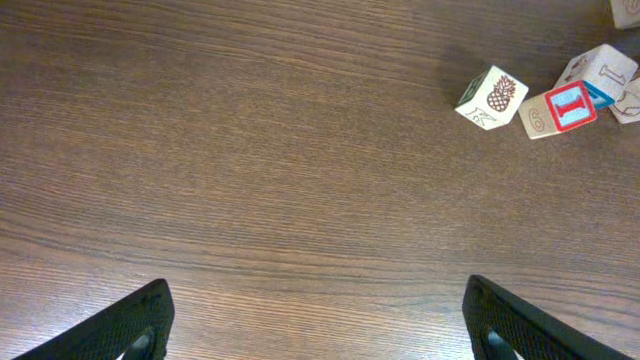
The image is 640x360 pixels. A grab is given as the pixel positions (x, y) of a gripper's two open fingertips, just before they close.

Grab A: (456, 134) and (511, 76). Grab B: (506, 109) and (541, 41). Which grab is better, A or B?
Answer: A

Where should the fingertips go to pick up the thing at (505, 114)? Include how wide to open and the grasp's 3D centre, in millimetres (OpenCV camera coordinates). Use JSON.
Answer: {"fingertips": [[451, 85], [511, 122]], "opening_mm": 54, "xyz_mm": [122, -59, 246]}

